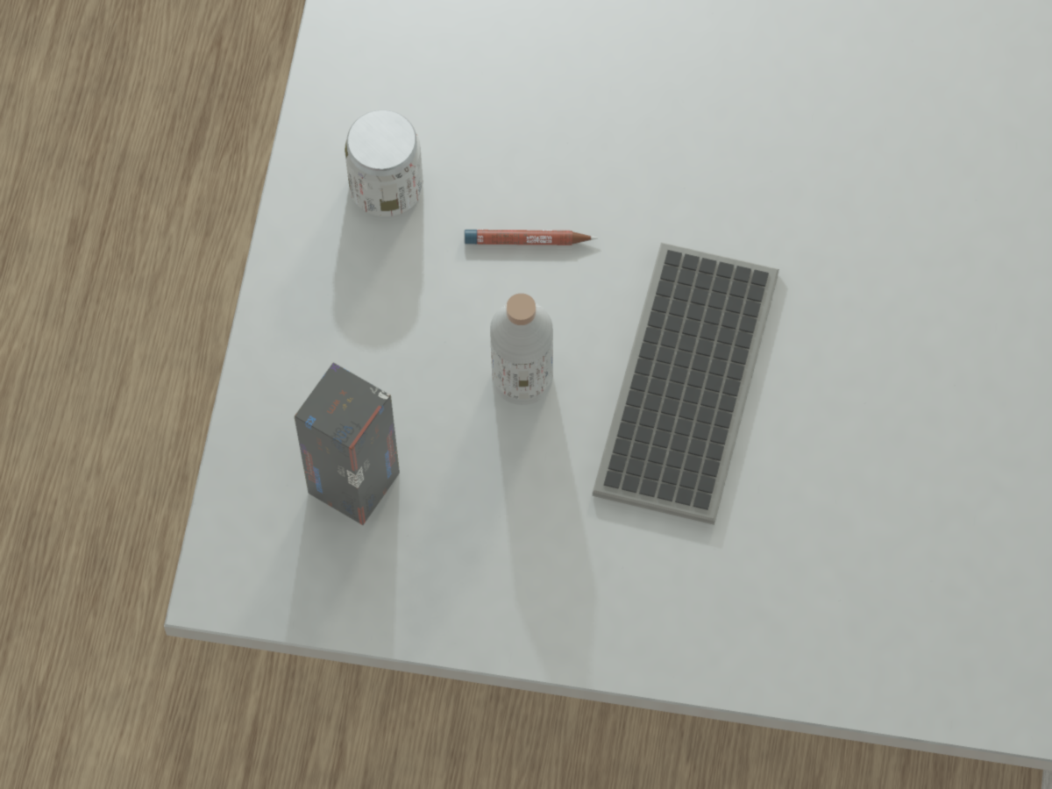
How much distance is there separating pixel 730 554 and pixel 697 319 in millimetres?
263

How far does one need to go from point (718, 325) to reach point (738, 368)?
5.5cm

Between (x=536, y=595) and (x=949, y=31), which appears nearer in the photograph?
(x=536, y=595)

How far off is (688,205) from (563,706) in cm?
90.0

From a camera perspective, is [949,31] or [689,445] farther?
[949,31]

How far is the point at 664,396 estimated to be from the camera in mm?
3241

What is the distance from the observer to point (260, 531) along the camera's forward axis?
3.19m

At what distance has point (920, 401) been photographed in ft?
10.67

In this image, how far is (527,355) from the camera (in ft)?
10.32

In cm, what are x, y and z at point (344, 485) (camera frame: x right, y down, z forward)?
(-18.3, 9.2, 312.1)

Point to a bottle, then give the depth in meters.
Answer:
[522, 351], 3.143 meters

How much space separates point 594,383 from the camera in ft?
10.71

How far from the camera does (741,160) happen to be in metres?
3.37

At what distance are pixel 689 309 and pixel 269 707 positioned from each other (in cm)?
101.4

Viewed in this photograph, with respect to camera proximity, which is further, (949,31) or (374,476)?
(949,31)

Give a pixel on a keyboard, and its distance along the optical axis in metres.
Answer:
[686, 383], 3.247 metres

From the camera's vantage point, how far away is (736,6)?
3.46 meters

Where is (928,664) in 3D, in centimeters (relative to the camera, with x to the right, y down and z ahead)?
(40.8, 27.3, 312.9)

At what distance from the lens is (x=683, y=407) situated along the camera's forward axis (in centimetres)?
323.2
